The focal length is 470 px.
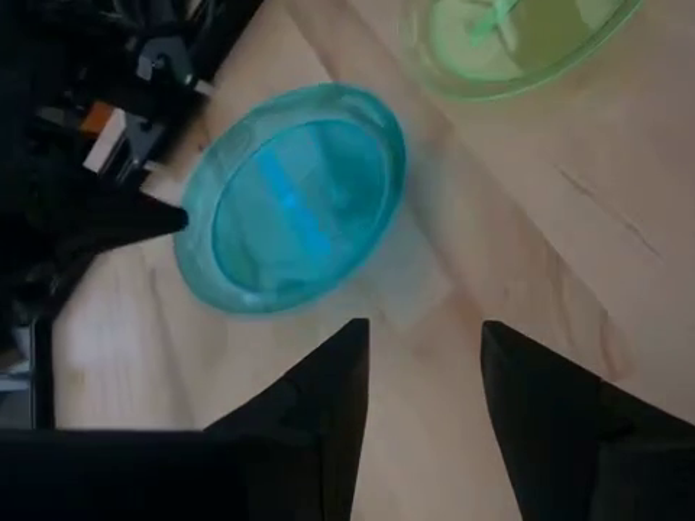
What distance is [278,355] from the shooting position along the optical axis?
32.9 centimetres

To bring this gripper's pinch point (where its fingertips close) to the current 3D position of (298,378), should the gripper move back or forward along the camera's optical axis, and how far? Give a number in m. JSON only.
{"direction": "back", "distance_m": 0.033}

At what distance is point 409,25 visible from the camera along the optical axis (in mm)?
313

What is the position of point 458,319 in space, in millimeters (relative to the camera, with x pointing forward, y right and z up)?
(235, 57, -30)

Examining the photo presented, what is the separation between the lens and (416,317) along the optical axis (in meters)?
0.254

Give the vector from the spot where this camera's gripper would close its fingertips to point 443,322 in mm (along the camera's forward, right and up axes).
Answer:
(132, 30, -12)

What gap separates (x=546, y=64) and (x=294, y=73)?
0.229 m

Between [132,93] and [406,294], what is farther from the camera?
[132,93]

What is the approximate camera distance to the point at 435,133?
0.904 feet

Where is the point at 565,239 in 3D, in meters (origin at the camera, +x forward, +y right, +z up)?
(0.205, 0.099, 0.010)

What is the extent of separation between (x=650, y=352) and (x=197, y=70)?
1.558 feet

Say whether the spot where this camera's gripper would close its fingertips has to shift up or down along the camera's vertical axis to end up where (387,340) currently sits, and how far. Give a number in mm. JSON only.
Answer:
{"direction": "down", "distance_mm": 25}

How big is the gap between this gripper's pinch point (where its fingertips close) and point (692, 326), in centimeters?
12.2

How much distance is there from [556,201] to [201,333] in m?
0.307

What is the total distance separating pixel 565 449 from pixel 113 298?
1.885 ft

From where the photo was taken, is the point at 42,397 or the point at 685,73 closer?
the point at 685,73

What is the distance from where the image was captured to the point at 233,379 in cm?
35.9

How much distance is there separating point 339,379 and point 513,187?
0.187 meters

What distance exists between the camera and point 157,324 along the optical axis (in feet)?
1.534

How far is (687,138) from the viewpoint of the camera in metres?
0.178

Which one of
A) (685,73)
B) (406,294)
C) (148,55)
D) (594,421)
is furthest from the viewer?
(148,55)

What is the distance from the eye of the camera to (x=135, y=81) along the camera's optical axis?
0.477 m

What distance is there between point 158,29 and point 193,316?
31.0cm

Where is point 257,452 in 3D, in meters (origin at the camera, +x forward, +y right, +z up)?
(0.038, -0.007, -0.015)

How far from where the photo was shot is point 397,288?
268 millimetres

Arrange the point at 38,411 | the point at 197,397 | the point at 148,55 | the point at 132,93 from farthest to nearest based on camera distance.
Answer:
1. the point at 38,411
2. the point at 148,55
3. the point at 132,93
4. the point at 197,397

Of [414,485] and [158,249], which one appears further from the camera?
[158,249]
